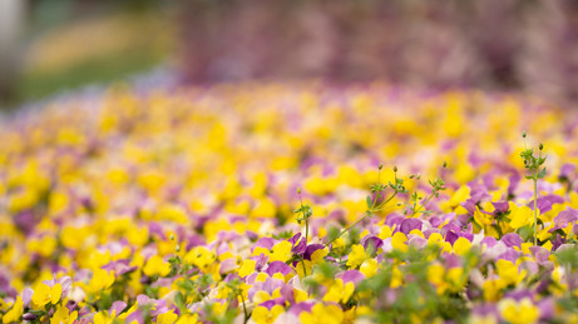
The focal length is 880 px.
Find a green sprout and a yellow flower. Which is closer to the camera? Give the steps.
Green sprout: at (533, 173), depth ≈ 72.7 cm
Yellow flower: at (322, 317), depth ≈ 61.0 cm
Compare the depths: 61.0 < 72.7
Closer to the camera: yellow flower
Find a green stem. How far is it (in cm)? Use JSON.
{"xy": [362, 218], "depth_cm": 68.9}
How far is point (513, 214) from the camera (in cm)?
71.4
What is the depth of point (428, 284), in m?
0.595
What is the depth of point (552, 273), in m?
0.628
